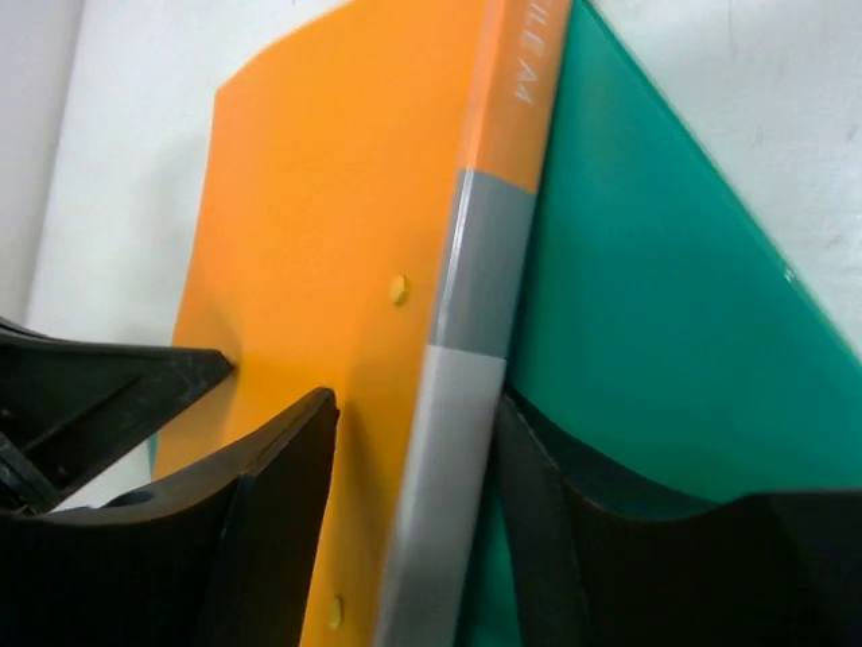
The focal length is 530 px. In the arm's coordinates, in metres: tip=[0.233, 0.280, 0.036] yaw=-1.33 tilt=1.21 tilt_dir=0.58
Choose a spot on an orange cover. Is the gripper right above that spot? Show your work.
Orange cover: at (323, 216)
Where the gripper would land: (415, 396)
Gap right in the picture ≈ -0.043 m
Gap up in the picture ≈ 0.066 m
Picture right, in the arm's axes = (cos(yaw), sin(yaw)) = (cos(-1.33), sin(-1.33)) = (0.238, -0.971)
Picture up, in the arm's axes = (-sin(yaw), cos(yaw)) = (0.971, 0.238)
Move = gap right × picture right + gap up × picture up = -0.043 × (0.238, -0.971) + 0.066 × (0.971, 0.238) = (0.054, 0.057) m
Target = tip + move = (0.233, 0.280) + (0.054, 0.057) = (0.287, 0.337) m
Distance to move = √(0.054² + 0.057²) = 0.079 m
Lined up (within 0.02 m)? 0.079 ≥ 0.02, so no
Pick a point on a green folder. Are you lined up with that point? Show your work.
Green folder: at (647, 309)
Where the gripper would land: (415, 396)
Gap right in the picture ≈ 0.063 m
Gap up in the picture ≈ 0.016 m
Picture right, in the arm's axes = (cos(yaw), sin(yaw)) = (cos(-1.33), sin(-1.33)) = (0.238, -0.971)
Picture up, in the arm's axes = (-sin(yaw), cos(yaw)) = (0.971, 0.238)
Move = gap right × picture right + gap up × picture up = 0.063 × (0.238, -0.971) + 0.016 × (0.971, 0.238) = (0.031, -0.057) m
Target = tip + move = (0.233, 0.280) + (0.031, -0.057) = (0.264, 0.223) m
Distance to move = √(0.031² + (-0.057)²) = 0.065 m
Lined up (within 0.02 m)? 0.065 ≥ 0.02, so no
